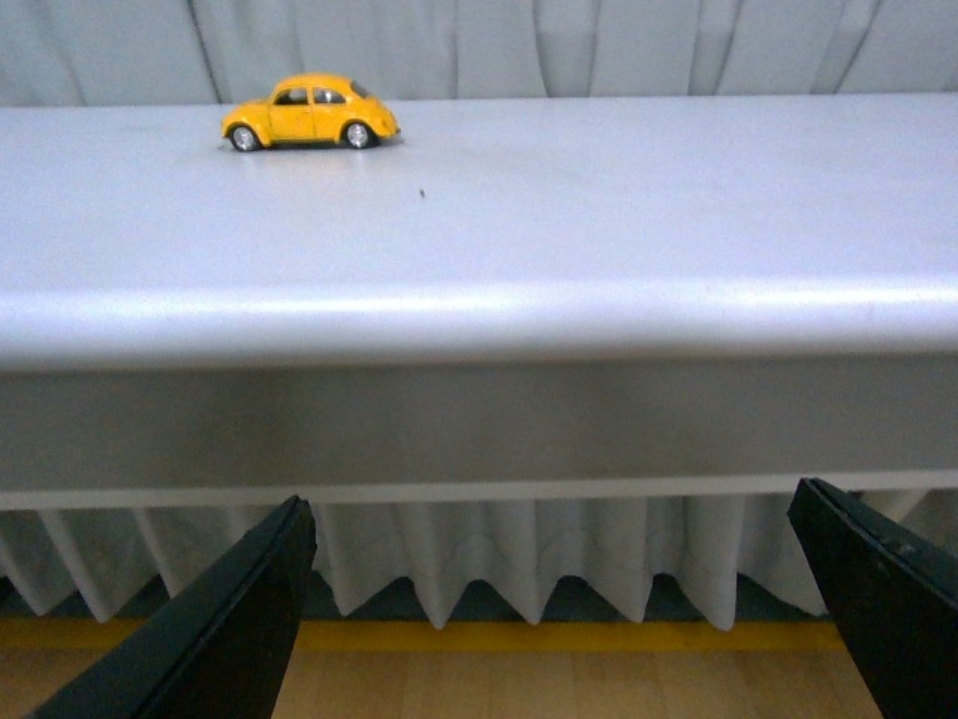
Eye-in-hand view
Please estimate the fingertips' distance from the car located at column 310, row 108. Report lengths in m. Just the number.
0.364
